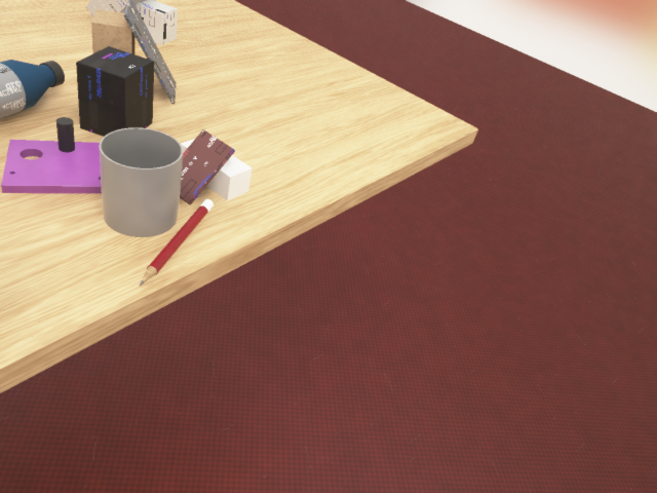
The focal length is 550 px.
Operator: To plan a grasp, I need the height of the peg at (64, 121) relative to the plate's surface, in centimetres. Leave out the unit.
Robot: 3.3
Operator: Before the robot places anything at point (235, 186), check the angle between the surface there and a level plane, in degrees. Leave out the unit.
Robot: 90
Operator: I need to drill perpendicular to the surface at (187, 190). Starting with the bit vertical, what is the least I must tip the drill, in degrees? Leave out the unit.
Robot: 39
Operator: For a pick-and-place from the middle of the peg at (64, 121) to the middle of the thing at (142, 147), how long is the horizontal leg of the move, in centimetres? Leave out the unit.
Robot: 12.9
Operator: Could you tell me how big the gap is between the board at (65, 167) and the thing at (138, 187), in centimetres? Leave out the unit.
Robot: 0.9
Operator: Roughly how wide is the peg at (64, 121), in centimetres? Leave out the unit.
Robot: 1.6
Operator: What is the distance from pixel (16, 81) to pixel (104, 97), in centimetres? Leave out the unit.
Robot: 9.8
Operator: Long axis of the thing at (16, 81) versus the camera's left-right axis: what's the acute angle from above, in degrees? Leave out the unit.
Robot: 64
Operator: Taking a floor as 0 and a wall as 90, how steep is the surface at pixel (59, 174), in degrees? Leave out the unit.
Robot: 0
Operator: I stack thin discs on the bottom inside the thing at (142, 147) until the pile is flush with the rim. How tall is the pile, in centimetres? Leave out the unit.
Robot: 7.4
